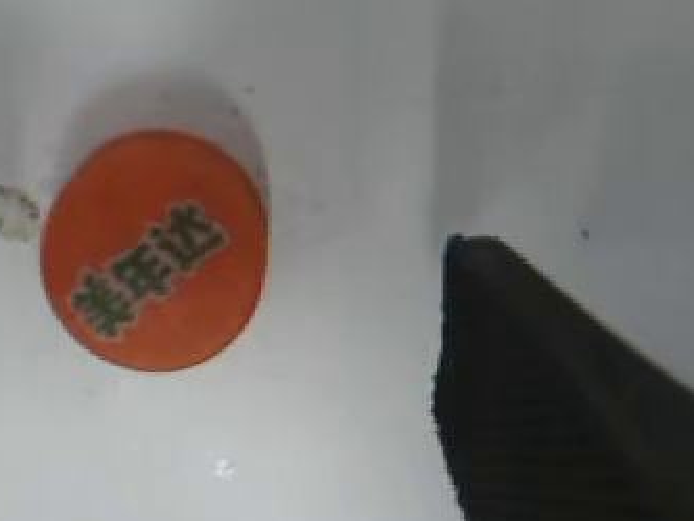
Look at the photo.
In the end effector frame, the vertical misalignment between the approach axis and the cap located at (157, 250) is 0.2 in up.
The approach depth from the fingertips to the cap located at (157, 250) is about 0.3 in.
